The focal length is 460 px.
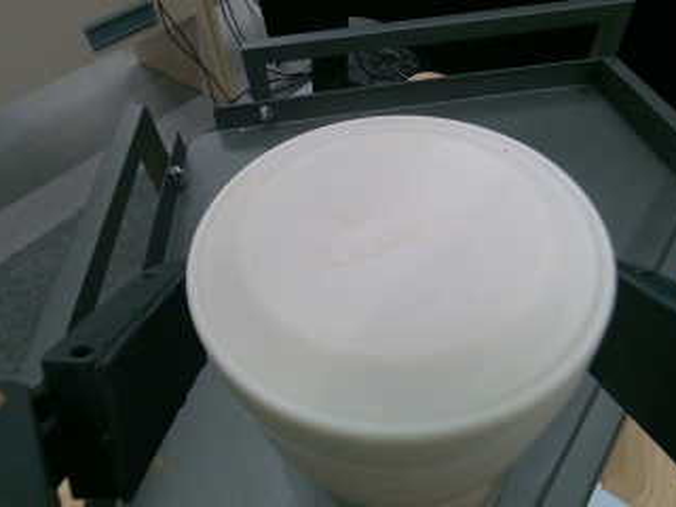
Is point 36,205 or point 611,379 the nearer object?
point 611,379

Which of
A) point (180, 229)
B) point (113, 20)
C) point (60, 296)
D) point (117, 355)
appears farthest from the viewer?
point (113, 20)

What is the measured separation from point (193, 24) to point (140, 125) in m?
1.624

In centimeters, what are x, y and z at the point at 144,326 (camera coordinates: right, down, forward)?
(-3.1, 1.2, 7.3)

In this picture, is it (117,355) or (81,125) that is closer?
(117,355)

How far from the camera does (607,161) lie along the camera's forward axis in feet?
0.952

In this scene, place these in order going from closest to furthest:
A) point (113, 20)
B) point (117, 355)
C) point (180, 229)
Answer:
point (117, 355)
point (180, 229)
point (113, 20)

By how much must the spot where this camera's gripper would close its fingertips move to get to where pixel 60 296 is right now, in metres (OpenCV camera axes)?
(-0.122, 0.010, 0.071)

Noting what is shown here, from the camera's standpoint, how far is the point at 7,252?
4.176ft

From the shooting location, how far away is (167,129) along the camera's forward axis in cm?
166.1

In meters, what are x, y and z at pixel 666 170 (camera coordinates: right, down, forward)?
(0.200, -0.051, 0.276)

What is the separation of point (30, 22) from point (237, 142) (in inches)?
43.75

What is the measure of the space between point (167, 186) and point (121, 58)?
2.135 metres

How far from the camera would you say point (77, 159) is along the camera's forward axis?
1.549 meters

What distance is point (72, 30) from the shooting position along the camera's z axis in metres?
1.172

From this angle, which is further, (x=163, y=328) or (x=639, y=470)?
(x=639, y=470)

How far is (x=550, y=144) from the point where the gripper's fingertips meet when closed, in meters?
0.249

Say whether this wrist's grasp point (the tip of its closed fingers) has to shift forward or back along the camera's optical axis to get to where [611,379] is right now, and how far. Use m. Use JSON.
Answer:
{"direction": "back", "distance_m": 0.024}

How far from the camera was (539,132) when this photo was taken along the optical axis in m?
0.317

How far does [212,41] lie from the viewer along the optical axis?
1.645 m

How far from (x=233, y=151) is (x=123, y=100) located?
5.751ft

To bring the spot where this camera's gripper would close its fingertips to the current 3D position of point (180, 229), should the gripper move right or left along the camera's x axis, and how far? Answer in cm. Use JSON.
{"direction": "left", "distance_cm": 10.7}

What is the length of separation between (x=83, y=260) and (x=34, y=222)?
1396mm

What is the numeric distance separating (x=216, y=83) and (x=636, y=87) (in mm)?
1743

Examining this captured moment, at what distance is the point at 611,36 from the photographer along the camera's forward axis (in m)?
0.324

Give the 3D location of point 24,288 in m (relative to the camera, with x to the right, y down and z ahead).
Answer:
(-0.814, 0.091, 1.185)

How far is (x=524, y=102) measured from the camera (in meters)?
0.339
